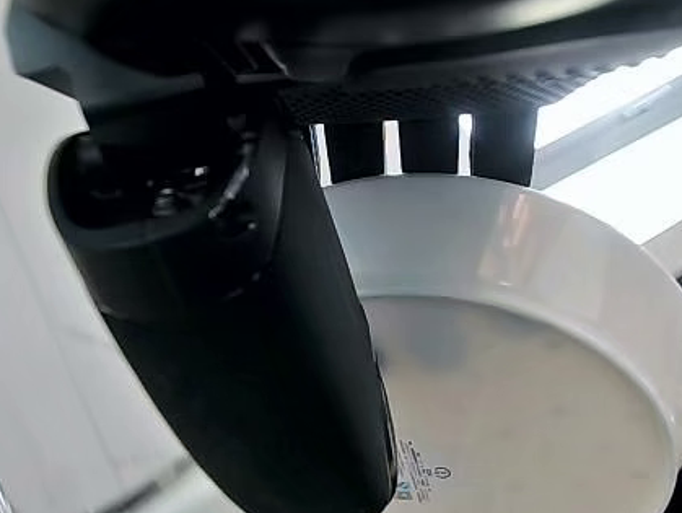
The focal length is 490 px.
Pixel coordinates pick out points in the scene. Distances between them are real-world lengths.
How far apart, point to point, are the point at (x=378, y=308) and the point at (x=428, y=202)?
approximately 3.2 cm
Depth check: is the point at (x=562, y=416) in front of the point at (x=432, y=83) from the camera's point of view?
no
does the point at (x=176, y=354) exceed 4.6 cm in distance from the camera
yes
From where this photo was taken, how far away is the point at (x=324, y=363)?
approximately 7.1 cm
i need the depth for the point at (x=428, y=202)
approximately 13.1 cm
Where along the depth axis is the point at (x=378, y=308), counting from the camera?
approximately 12.5 cm
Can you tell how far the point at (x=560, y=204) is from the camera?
approximately 13.2 cm
